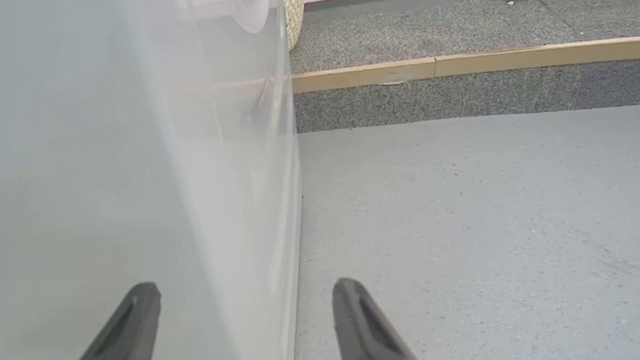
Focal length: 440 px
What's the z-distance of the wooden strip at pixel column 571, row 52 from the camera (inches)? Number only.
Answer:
31
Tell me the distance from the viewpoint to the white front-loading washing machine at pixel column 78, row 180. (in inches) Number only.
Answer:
6
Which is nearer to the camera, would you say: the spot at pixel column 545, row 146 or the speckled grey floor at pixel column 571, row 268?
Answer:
speckled grey floor at pixel column 571, row 268
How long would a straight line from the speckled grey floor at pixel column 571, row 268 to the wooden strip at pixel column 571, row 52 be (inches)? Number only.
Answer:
16
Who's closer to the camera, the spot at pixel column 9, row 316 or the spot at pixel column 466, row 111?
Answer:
spot at pixel column 9, row 316
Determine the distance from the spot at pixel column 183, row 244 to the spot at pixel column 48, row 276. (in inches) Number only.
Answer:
3
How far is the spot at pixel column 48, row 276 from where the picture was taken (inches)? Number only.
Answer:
7
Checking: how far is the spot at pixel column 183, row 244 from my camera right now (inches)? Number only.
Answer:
6
